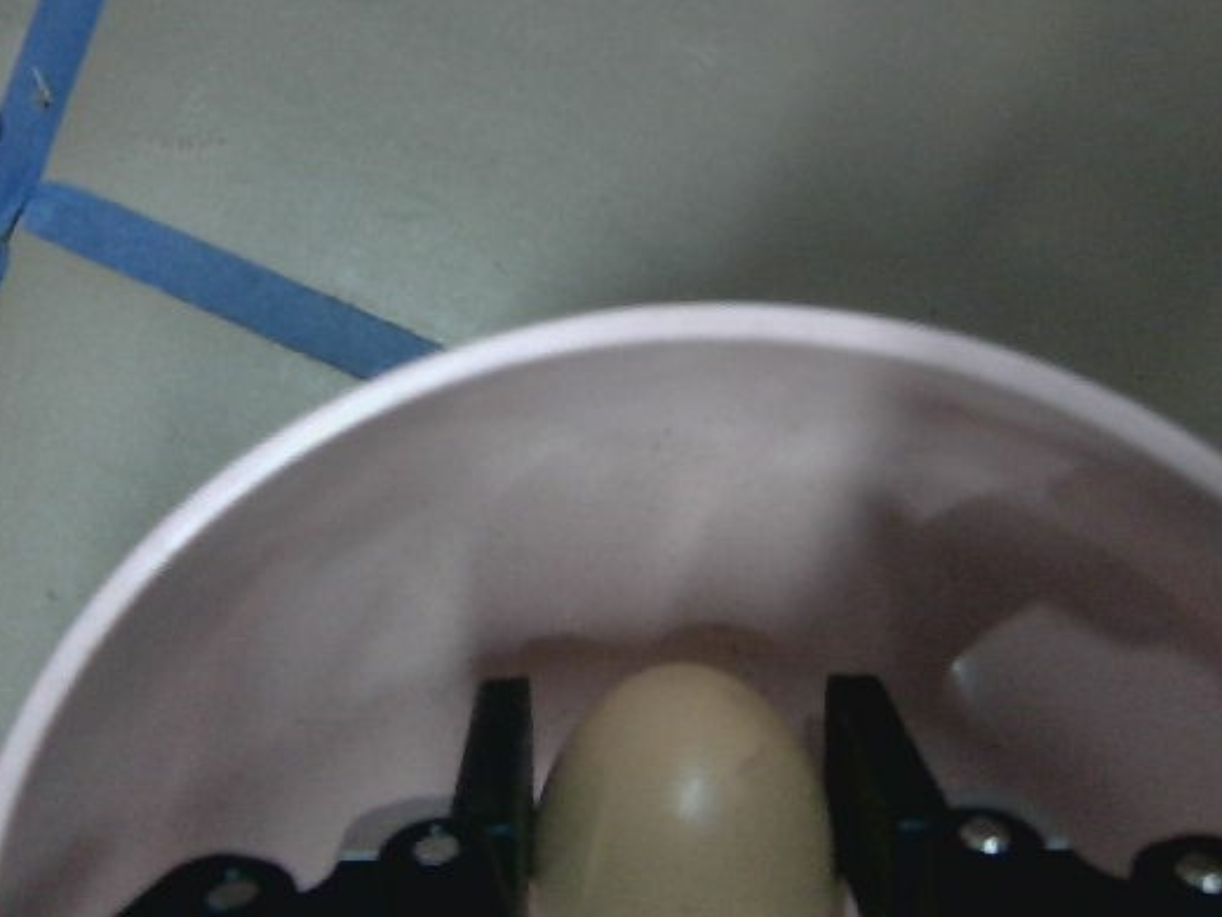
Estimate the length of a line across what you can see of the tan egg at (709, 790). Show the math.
Real span ≈ 3.5 cm
Edge pixels: (548, 790), (823, 790)
Span in the image = 823 − 548 = 275 px
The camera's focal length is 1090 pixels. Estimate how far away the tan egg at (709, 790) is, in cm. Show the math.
Distance from the camera = focal length × real span ÷ span in the image = 1090 × 3.5 ÷ 275 = 13.9 cm
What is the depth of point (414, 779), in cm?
16.3
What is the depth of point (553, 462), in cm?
13.7
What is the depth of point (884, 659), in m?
0.158
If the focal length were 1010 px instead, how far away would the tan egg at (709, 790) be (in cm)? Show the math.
Distance from the camera = focal length × real span ÷ span in the image = 1010 × 3.5 ÷ 275 = 12.9 cm
